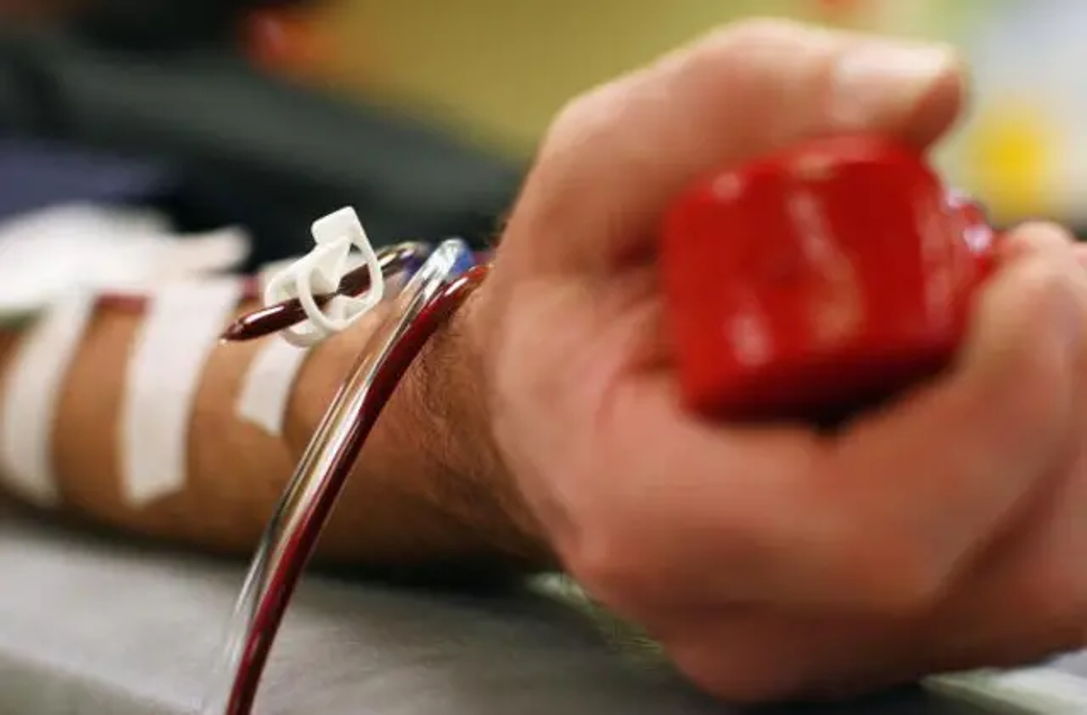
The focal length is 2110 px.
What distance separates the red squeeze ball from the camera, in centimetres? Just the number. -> 35.7
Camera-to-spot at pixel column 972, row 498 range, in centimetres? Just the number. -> 36.5
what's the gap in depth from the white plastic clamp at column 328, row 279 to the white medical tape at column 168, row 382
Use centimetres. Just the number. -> 16.7
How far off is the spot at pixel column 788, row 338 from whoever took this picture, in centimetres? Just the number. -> 35.5
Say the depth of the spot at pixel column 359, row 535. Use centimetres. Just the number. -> 57.1
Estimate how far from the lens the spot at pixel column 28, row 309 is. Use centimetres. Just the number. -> 69.5
